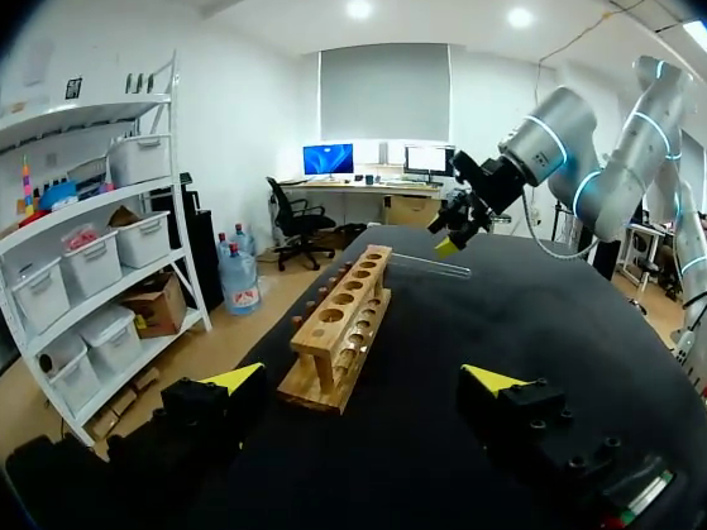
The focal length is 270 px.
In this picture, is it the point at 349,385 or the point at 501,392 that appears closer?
the point at 501,392

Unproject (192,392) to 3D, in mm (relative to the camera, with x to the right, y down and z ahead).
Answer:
(-50, 39, 65)

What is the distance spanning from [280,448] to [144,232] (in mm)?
1310

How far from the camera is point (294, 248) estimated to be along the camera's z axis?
2723mm

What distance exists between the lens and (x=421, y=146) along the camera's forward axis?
2.501 m

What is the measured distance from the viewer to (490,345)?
302 mm

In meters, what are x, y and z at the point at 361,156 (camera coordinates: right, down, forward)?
(0.080, -1.229, 2.836)

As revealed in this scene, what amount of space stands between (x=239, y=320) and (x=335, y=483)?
1707mm

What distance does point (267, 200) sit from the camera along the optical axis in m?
2.764

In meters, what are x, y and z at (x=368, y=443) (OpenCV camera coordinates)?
(0.012, 0.153, 0.192)

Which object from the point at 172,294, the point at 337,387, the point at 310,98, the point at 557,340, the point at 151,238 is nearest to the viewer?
the point at 337,387

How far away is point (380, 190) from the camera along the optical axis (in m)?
2.355

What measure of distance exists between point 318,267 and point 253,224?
0.869 meters

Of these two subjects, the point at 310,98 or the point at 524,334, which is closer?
the point at 524,334

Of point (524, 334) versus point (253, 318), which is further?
point (253, 318)

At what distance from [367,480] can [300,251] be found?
2.603 m

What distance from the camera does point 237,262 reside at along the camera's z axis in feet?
5.384

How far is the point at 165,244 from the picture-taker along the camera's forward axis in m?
1.169

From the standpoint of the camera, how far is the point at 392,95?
95.72 inches

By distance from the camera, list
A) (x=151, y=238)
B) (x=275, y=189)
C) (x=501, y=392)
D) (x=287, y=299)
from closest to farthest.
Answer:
(x=501, y=392), (x=151, y=238), (x=287, y=299), (x=275, y=189)

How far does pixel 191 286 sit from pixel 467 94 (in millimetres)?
2966

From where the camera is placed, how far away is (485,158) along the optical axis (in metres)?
2.355

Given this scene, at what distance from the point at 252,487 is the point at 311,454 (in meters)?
0.061
